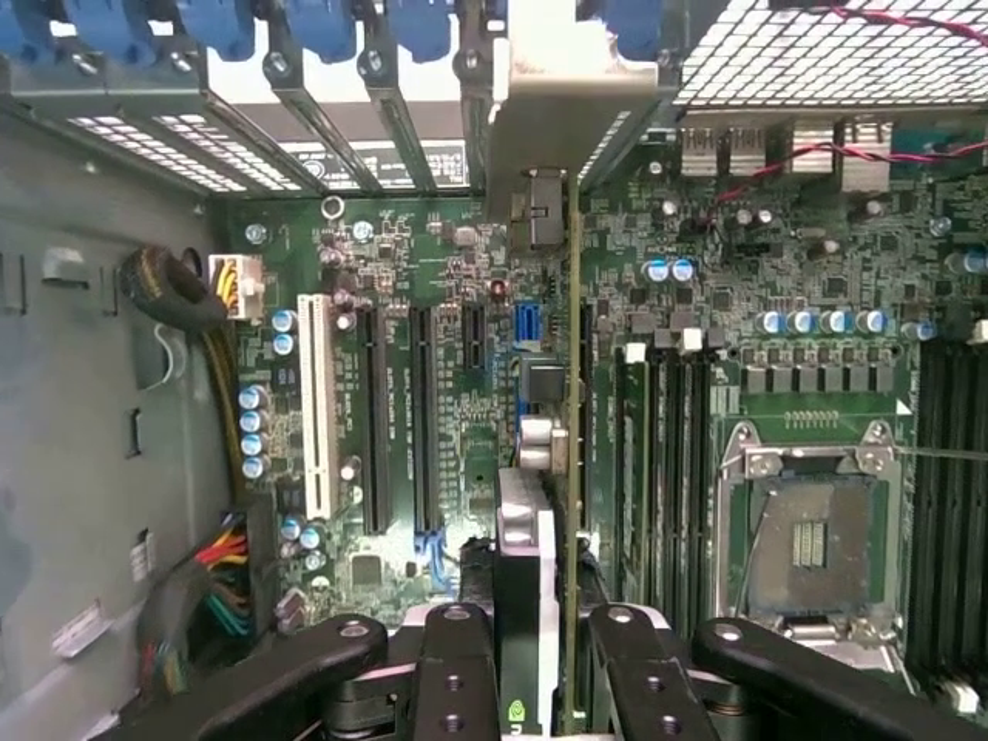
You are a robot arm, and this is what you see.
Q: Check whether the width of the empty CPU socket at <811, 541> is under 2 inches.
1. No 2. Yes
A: 1.
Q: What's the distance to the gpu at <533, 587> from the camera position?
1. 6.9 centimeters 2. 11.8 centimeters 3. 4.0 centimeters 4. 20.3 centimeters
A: 2.
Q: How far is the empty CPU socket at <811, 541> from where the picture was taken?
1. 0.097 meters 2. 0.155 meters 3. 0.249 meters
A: 3.
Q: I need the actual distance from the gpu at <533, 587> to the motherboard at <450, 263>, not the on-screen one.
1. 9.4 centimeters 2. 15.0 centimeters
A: 2.
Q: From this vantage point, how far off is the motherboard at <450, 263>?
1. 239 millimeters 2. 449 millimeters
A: 1.
